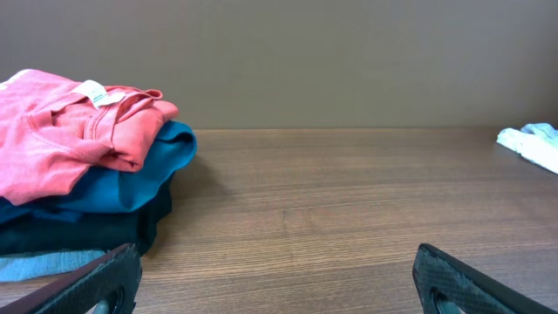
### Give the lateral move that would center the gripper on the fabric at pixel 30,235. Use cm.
To be in line with the fabric at pixel 30,235, the fingertips should slide 22.2 cm to the left.

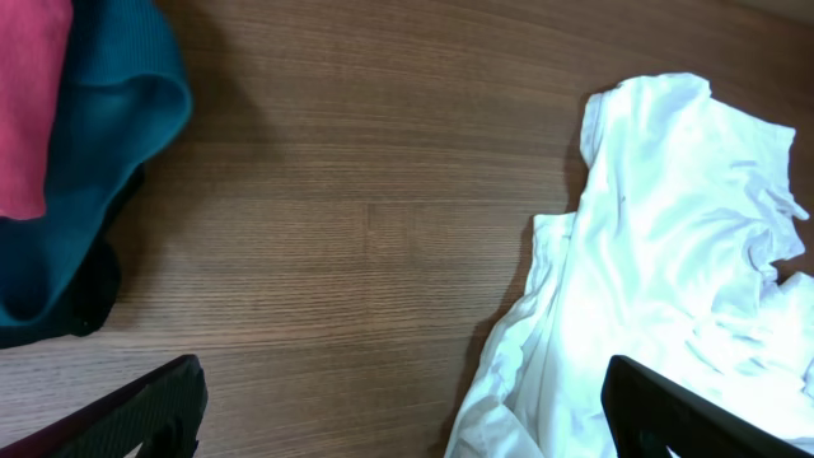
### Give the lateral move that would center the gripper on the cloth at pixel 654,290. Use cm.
To be in line with the cloth at pixel 654,290, the fingertips should slide 23.6 cm to the right.

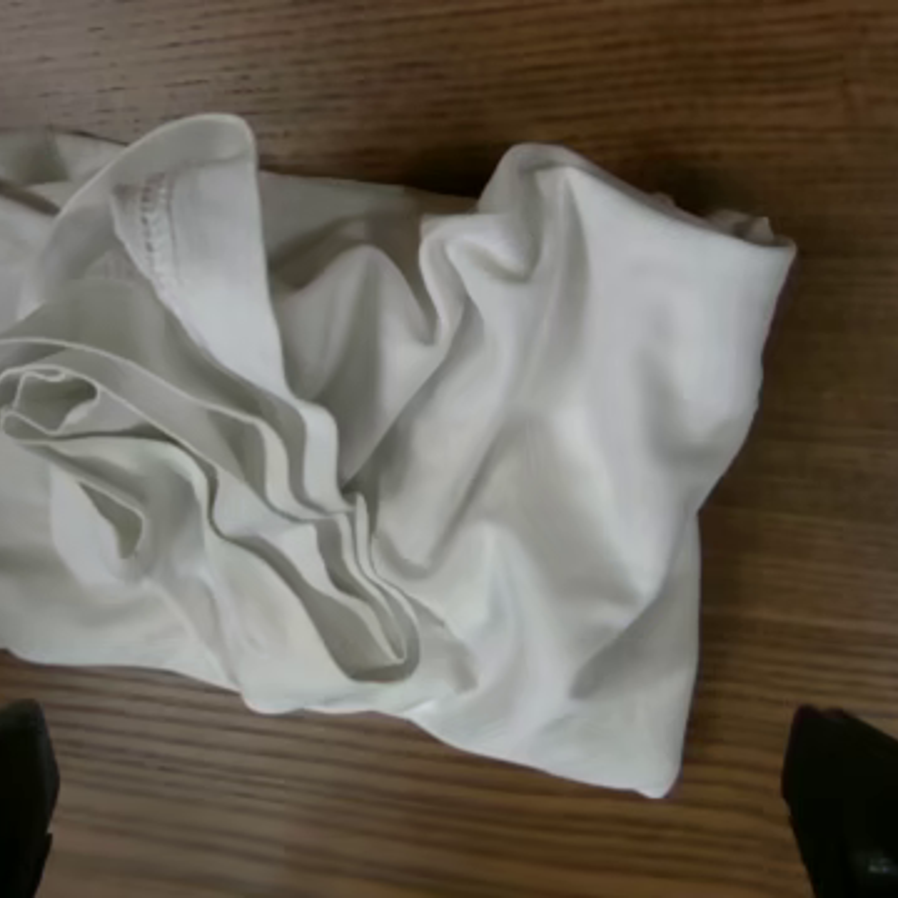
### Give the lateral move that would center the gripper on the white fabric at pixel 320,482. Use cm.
To be in line with the white fabric at pixel 320,482, the fingertips should slide 2.7 cm to the left.

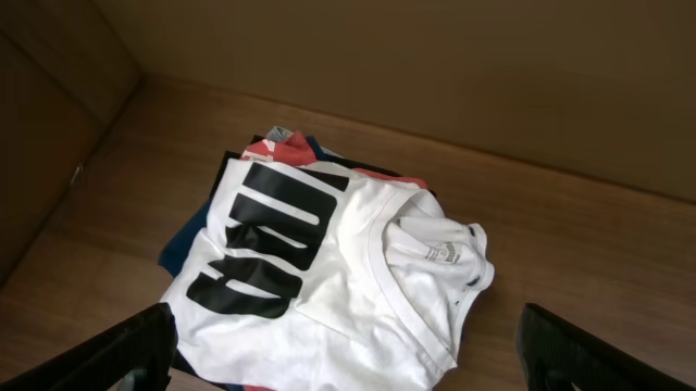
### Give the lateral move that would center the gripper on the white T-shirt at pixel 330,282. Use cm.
To be in line with the white T-shirt at pixel 330,282, the fingertips should slide 1.4 cm to the left.

